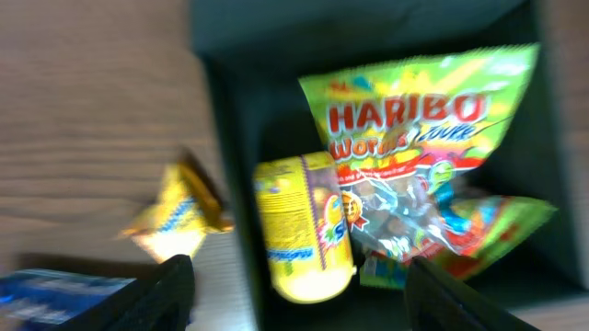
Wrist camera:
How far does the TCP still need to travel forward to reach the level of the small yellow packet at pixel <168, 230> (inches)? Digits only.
3.6
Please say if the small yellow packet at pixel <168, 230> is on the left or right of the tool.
left
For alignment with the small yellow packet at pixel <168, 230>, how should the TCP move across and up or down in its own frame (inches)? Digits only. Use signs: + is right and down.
-3.4, 2.2
